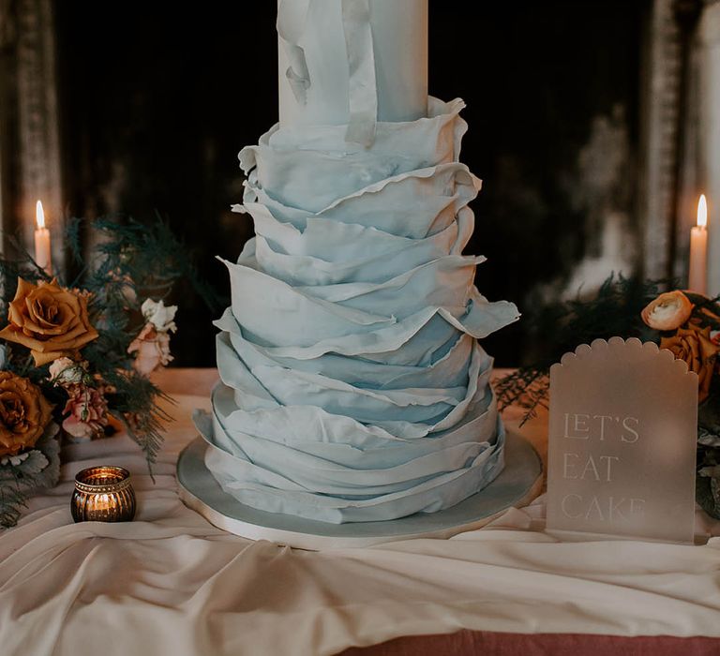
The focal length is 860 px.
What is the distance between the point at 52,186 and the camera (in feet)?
6.97

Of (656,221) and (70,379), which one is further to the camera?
(656,221)

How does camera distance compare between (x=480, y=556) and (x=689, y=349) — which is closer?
(x=480, y=556)

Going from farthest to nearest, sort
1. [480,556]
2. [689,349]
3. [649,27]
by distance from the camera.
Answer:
[649,27] > [689,349] > [480,556]

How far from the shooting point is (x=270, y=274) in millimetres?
938

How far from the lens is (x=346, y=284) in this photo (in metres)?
0.88

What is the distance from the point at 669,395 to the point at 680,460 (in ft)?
0.22

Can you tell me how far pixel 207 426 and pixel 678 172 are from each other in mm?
1572

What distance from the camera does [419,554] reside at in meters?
0.81

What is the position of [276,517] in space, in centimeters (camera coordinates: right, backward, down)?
(-9, -90, 20)

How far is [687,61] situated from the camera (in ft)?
6.84

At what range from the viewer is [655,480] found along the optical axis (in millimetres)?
863

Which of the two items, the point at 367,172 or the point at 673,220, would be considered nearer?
the point at 367,172

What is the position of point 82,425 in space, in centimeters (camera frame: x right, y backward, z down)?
(-35, -107, 12)

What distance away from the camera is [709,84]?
2088 millimetres

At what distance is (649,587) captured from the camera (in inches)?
29.9

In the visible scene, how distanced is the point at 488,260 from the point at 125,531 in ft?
4.88

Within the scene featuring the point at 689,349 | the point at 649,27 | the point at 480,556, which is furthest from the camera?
the point at 649,27

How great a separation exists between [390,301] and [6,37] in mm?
1621

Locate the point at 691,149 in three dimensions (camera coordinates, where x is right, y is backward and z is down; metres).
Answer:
(0.82, -2.12, -0.44)

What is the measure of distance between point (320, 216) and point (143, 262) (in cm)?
39

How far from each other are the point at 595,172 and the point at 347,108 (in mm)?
1400

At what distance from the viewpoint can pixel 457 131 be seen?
965mm
